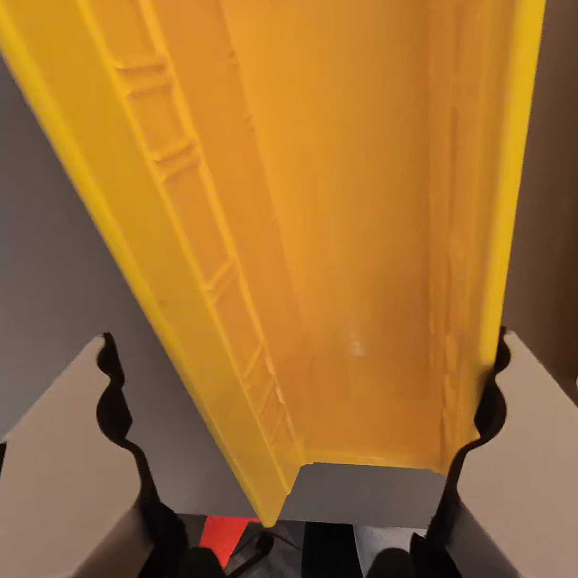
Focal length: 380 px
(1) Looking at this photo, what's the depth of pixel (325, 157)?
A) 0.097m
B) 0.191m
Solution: B
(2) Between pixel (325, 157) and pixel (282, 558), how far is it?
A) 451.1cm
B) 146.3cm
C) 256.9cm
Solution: C
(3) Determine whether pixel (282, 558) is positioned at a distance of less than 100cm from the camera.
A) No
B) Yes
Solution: A
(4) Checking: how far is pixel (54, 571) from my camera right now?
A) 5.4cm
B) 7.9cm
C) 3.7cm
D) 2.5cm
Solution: A
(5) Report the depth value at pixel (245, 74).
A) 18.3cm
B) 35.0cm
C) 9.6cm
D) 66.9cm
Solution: A
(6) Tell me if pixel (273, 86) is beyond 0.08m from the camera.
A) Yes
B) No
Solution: A
